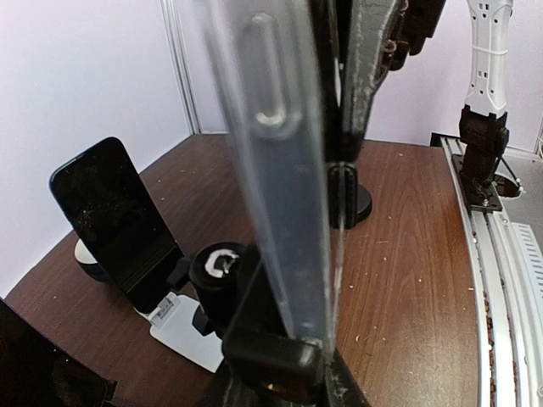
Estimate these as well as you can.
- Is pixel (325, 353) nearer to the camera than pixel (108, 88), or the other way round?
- pixel (325, 353)
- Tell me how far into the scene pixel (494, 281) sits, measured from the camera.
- approx. 28.5 cm
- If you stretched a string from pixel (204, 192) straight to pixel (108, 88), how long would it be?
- approx. 37.0 cm
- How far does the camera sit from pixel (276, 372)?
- approx. 6.1 cm
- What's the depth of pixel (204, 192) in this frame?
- approx. 54.0 cm
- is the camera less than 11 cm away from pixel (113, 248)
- no
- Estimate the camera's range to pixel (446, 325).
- approx. 25.7 cm
